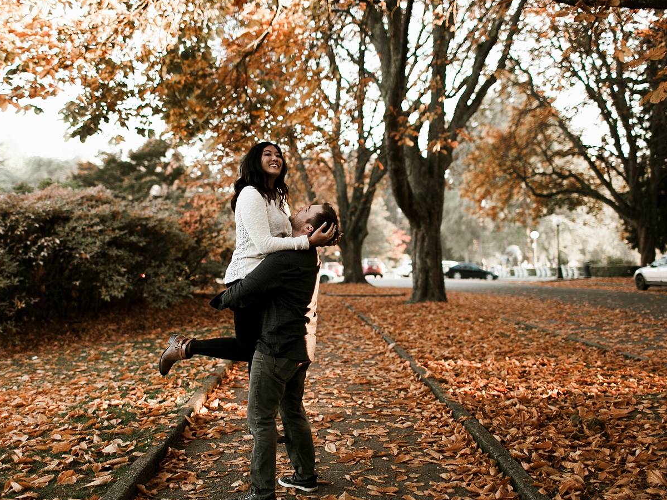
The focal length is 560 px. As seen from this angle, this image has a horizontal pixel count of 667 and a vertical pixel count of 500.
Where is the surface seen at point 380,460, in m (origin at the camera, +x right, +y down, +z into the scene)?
(0.38, 1.69, 4.55)

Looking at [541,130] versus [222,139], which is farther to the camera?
[541,130]

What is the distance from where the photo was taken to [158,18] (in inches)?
324

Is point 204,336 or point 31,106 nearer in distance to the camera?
point 31,106

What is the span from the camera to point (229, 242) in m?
15.4

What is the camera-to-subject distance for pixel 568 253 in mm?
54994

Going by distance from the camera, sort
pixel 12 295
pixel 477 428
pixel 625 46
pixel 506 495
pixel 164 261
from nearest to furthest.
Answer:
1. pixel 506 495
2. pixel 477 428
3. pixel 625 46
4. pixel 12 295
5. pixel 164 261

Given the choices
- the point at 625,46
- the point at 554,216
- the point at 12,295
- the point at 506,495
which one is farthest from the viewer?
the point at 554,216

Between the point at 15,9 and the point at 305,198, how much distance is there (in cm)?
1935

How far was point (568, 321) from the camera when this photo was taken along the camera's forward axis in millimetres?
12839

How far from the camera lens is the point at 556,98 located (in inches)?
964

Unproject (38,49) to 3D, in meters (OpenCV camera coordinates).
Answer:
(-4.38, -2.97, 8.27)

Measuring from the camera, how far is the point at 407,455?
4.61 meters

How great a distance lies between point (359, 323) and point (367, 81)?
18.3 feet

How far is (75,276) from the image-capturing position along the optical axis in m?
10.8

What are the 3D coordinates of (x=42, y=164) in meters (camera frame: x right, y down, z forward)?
(-25.24, -7.45, 48.38)

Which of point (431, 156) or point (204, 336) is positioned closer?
point (204, 336)

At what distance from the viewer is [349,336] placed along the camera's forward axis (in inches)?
447

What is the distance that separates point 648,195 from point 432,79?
2081 cm

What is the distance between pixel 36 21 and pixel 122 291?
492 cm

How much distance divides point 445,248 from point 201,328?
54245 millimetres

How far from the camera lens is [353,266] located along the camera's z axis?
29.5m

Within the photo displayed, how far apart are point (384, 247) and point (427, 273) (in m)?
47.9
